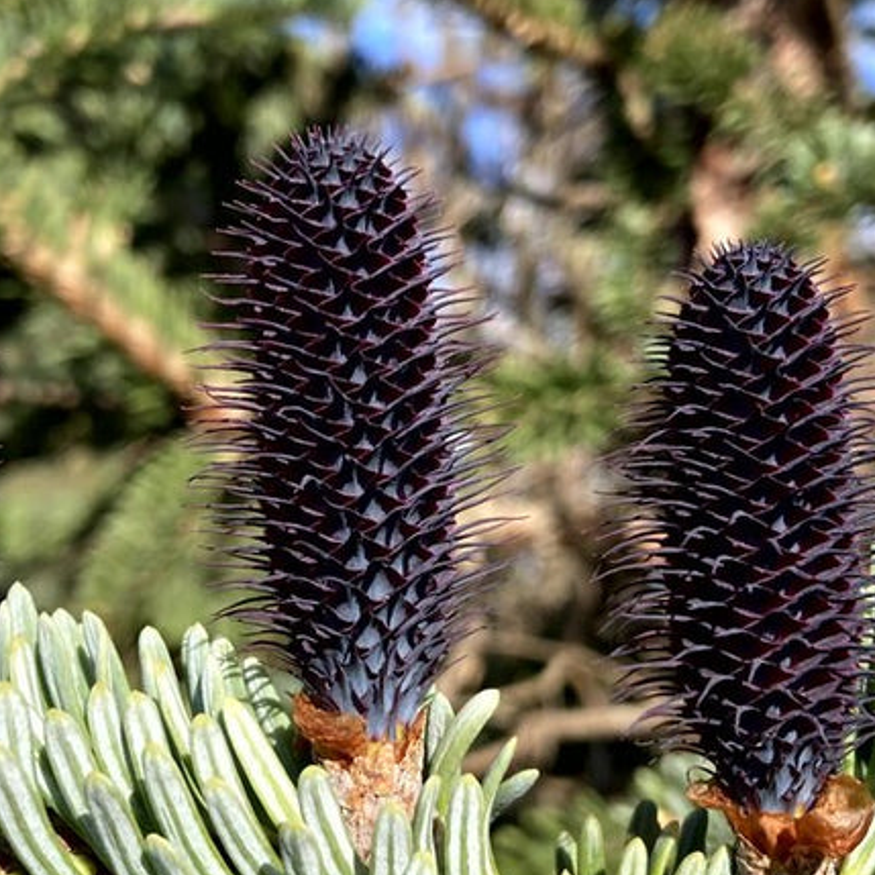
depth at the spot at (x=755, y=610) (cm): 16
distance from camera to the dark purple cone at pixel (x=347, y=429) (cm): 16
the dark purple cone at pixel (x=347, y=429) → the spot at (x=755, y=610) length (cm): 4
